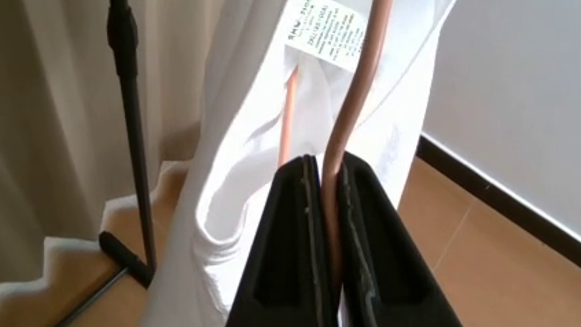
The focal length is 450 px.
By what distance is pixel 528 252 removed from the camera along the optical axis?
58.57 inches

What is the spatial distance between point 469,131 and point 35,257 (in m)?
1.337

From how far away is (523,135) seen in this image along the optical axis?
1.394m

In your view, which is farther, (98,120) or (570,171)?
(570,171)

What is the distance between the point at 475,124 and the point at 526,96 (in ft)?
0.613

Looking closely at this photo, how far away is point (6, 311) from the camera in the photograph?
3.480 feet

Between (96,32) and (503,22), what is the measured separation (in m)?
1.048

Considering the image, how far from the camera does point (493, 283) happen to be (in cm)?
138.6

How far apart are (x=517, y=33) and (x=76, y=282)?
135.7 cm

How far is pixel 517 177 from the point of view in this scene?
4.880ft

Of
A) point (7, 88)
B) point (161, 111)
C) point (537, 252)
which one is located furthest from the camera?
point (537, 252)

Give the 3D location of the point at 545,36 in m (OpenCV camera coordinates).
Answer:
(0.676, -0.336, 1.207)

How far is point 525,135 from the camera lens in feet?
4.564

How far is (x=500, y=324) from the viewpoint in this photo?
130.2 centimetres

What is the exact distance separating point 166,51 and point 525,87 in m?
1.004

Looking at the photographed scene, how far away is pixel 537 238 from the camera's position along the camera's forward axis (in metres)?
1.527

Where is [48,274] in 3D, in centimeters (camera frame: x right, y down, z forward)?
(-62.6, 28.6, 113.3)

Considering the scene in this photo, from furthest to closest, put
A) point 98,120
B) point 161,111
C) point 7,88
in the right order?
point 161,111
point 98,120
point 7,88

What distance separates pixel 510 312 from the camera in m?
1.335

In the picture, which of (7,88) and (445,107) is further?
(445,107)

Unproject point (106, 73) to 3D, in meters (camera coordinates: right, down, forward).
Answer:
(-0.365, -0.177, 0.895)

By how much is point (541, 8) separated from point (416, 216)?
2.276ft

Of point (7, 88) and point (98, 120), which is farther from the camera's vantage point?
point (98, 120)
